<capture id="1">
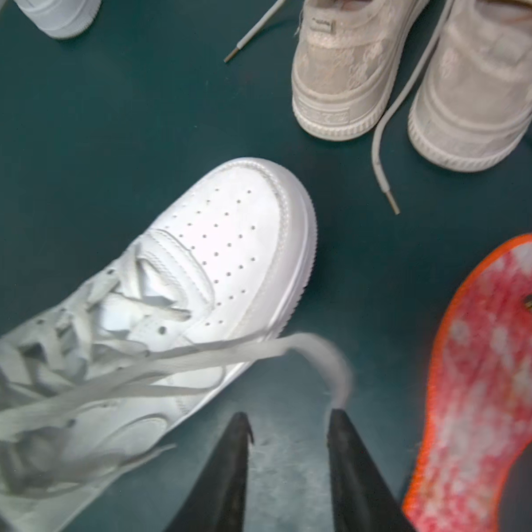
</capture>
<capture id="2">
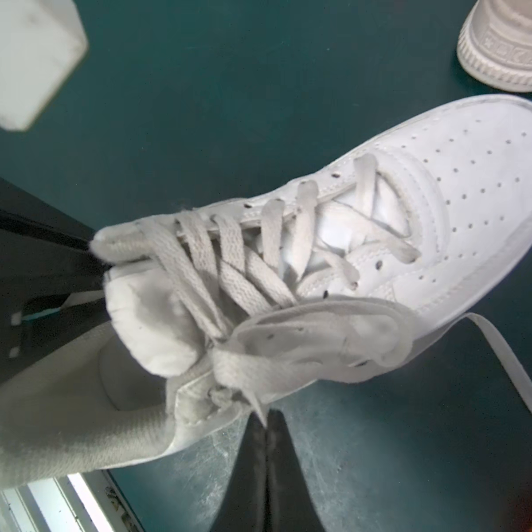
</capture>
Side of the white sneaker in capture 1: left.
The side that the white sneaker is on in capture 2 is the right.
